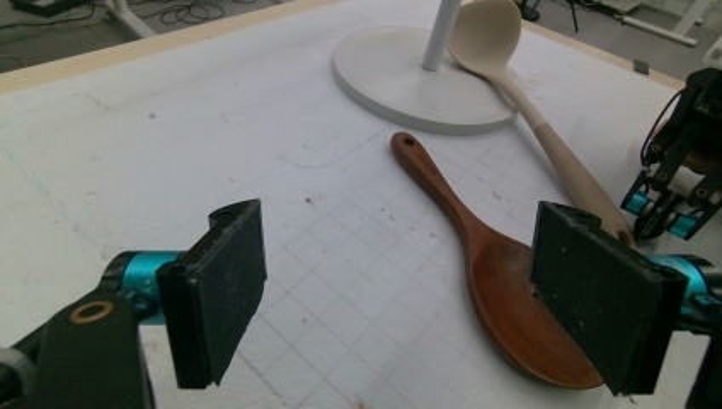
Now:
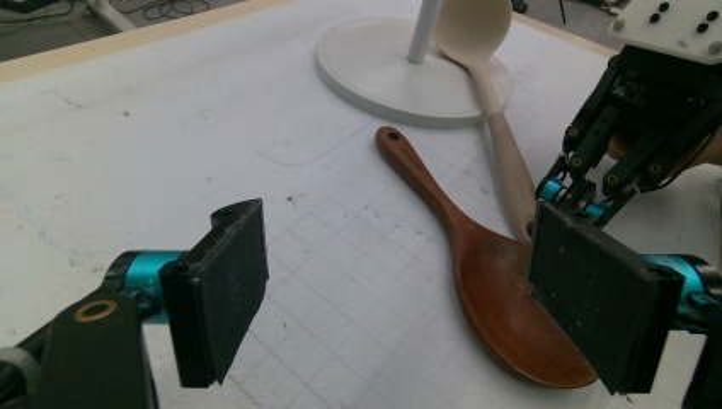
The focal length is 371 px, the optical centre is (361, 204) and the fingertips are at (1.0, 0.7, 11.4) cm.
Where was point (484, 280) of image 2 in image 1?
[496, 282]
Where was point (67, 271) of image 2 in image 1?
[99, 264]
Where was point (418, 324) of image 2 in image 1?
[431, 323]
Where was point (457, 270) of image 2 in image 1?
[470, 272]
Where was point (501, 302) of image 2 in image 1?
[512, 304]
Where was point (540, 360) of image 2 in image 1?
[551, 361]
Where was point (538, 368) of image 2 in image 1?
[549, 369]
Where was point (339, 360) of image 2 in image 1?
[356, 355]
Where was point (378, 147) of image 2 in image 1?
[394, 152]
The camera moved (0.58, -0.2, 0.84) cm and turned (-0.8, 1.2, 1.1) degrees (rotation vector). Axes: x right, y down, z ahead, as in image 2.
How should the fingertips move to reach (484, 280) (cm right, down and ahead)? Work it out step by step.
Same point in image 1: (496, 282)
Lens distortion: small
Without the rotation = (496, 282) rotated by (0.8, -1.2, -1.1) degrees = (488, 274)
Shift in y = 274 − 280 = -6 px, too small to triangulate
Depth ≈ 21.5 cm
Right of the camera = (x − centre x) × depth / focal length = (484 − 361) × 21.5 / 371 = 7.1 cm
Down from the camera = (y − centre y) × depth / focal length = (280 − 204) × 21.5 / 371 = 4.4 cm
From the fingertips = (right, down, depth) − fingertips = (7.1, 4.4, 21.5) − (1.0, 0.7, 11.4) = (6.1, 3.7, 10.1) cm
Is that point where the fingertips would close? no
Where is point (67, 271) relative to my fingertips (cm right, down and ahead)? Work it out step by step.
Same point in image 1: (99, 264)
Lens distortion: small
Without the rotation = (99, 264) rotated by (0.8, -1.2, -1.1) degrees = (89, 265)
Shift in x = 89 − 67 = 22 px
Pixels from centre = 89 − 361 = -272 px
Depth = (focal length × move right − pixels from centre × move ahead) / shift = (371 × 0.58 − (-272) × 0.84) / 22 = (215.18 − (-228.48)) / 22 = 443.66 / 22 = 20.2 cm
Right of the camera ≈ -16.2 cm
Down from the camera ≈ 3.7 cm
From the fingertips = (right, down, depth) − fingertips = (-16.2, 3.7, 20.2) − (1.0, 0.7, 11.4) = (-17.2, 3.0, 8.8) cm
Is that point where the fingertips would close? no
